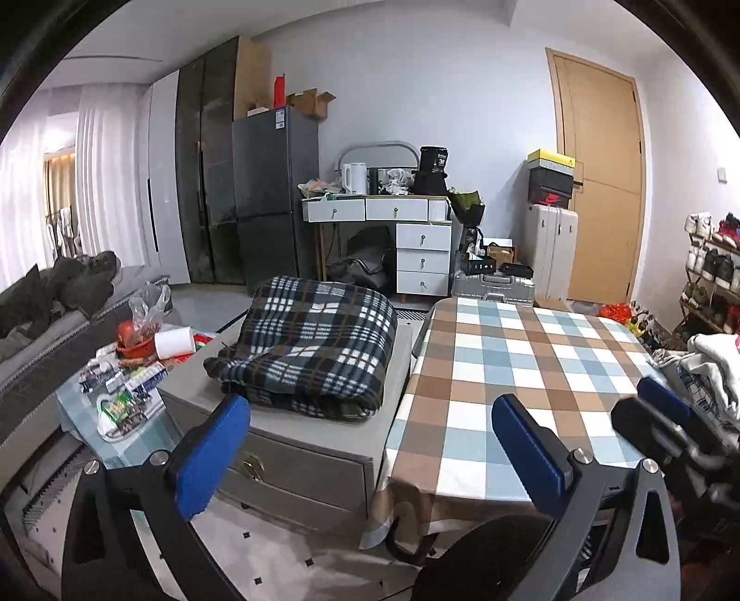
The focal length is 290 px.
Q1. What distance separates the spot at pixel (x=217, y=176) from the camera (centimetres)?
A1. approximately 173.2 centimetres

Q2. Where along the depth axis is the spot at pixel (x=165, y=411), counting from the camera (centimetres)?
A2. approximately 36.0 centimetres

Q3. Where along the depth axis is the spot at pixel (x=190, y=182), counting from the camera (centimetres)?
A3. approximately 179.6 centimetres

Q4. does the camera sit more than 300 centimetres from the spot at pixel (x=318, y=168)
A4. no

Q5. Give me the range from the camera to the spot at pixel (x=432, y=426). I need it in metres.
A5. approximately 0.286 metres

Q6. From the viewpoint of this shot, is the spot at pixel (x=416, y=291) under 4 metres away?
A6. yes

